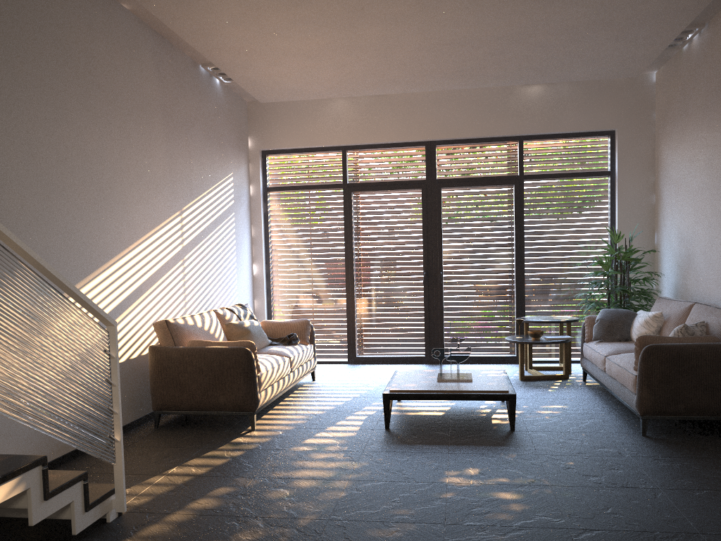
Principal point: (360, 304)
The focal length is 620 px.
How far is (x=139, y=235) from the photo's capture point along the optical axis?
5426 millimetres

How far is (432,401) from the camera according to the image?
5971mm

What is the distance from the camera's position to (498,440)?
4610mm

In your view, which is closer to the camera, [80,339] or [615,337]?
[80,339]

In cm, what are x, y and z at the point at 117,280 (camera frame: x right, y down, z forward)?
(-198, -20, 506)

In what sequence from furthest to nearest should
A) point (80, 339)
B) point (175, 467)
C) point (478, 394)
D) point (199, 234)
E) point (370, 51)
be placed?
point (199, 234) → point (370, 51) → point (478, 394) → point (175, 467) → point (80, 339)

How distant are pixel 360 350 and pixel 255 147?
3067 millimetres

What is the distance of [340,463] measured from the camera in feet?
13.7

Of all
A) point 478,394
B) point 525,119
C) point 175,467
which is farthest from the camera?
point 525,119

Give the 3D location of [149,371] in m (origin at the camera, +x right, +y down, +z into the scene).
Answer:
(-1.77, 0.56, 5.23)

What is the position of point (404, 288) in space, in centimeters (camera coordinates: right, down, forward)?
(59, -22, 834)

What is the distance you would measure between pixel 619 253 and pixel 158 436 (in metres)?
5.19

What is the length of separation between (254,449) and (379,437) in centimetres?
95

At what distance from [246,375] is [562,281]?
15.4ft

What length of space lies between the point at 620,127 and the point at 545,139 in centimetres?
89

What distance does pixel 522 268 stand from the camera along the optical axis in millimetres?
8011

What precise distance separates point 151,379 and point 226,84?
402 centimetres

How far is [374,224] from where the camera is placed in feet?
27.3

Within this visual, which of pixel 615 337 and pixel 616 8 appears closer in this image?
pixel 616 8

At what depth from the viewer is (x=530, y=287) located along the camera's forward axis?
318 inches

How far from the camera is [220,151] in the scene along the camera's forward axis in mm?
7351

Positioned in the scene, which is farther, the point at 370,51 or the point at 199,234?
the point at 199,234

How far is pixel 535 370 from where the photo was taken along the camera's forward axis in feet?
23.9
